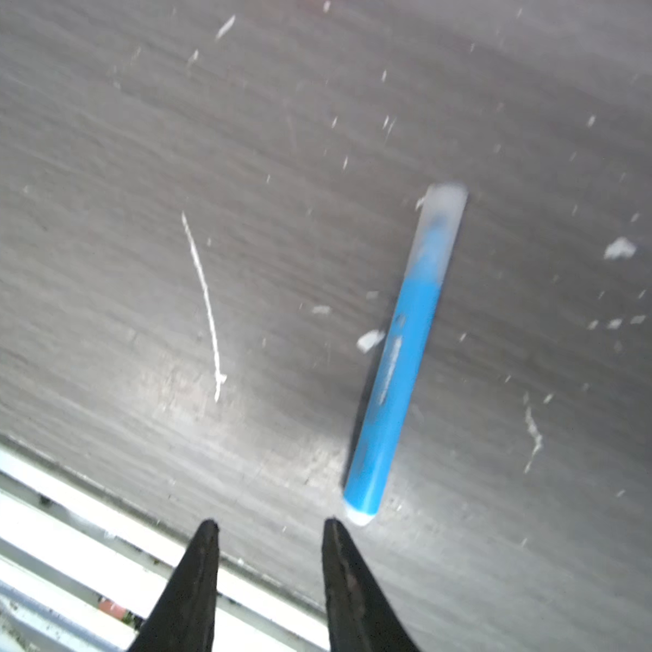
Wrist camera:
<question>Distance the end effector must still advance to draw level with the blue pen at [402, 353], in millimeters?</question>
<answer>61</answer>
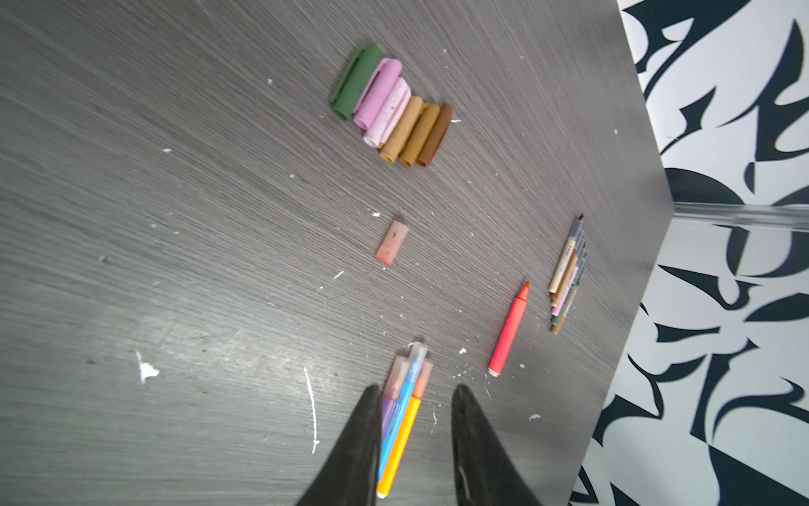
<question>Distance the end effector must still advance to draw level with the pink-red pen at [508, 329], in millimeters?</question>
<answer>215</answer>
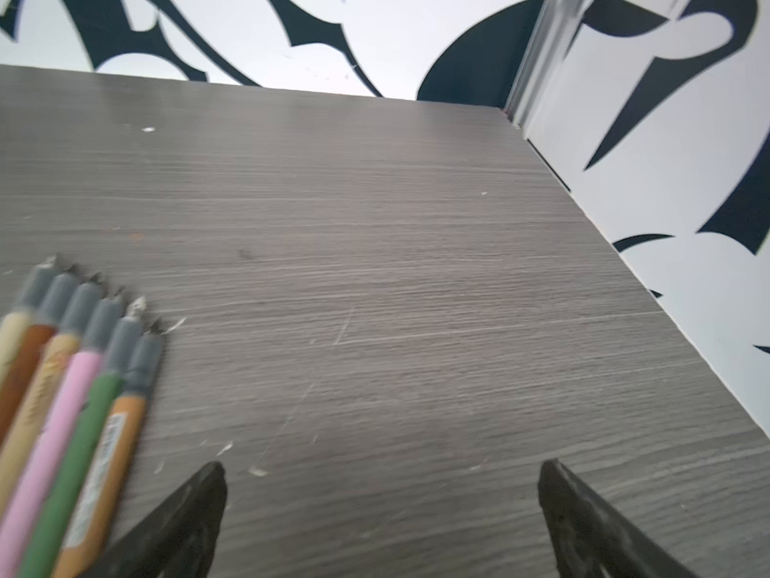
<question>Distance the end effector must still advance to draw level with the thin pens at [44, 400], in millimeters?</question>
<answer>41</answer>
